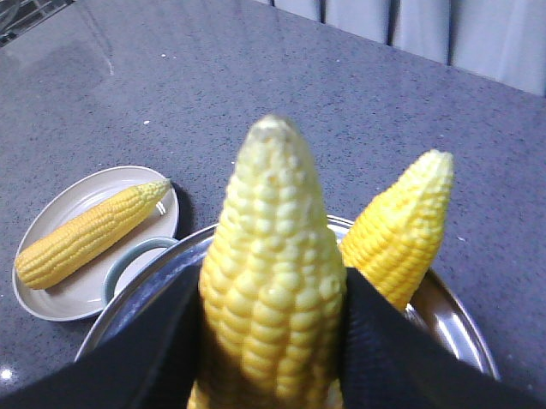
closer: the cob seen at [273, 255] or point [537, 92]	the cob seen at [273, 255]
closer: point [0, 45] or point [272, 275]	point [272, 275]
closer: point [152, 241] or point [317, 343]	point [317, 343]
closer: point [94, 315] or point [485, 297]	point [485, 297]
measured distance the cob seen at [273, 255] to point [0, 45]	112.5 centimetres
